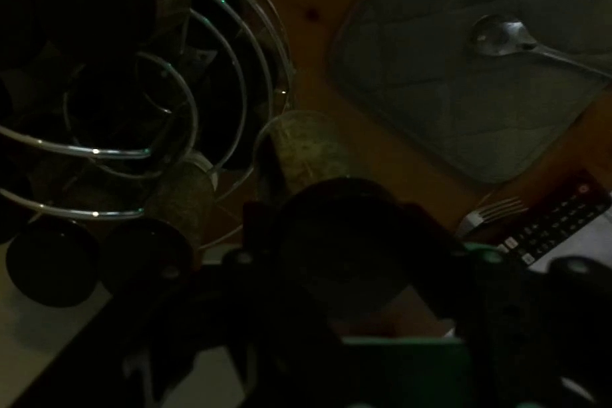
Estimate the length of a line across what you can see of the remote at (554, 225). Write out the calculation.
Physical size ≈ 4.2 cm
Opposite edges: (536, 202), (565, 239)
Size in the image = √((565 − 536)² + (239 − 202)²) = 47 px
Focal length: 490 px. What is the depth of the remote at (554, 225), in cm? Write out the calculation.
Distance = focal length × physical size ÷ size in the image = 490 × 4.2 ÷ 47 = 43.8 cm
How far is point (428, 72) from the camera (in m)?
0.404
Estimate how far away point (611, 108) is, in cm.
40.9
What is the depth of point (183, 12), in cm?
25.2
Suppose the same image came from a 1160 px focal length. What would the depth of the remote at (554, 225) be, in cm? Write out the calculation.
Distance = focal length × physical size ÷ size in the image = 1160 × 4.2 ÷ 47 = 103.7 cm
